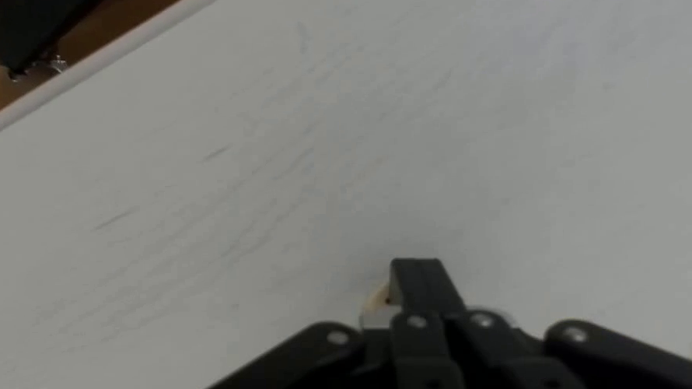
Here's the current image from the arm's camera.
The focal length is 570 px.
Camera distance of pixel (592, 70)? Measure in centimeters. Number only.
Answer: 17.1
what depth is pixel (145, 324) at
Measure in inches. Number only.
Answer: 6.8
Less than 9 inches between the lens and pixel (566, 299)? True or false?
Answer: True.
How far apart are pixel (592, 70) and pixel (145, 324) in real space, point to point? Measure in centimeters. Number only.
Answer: 15.3
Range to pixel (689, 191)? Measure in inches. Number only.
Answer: 7.0
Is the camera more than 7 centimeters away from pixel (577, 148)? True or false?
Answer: True.
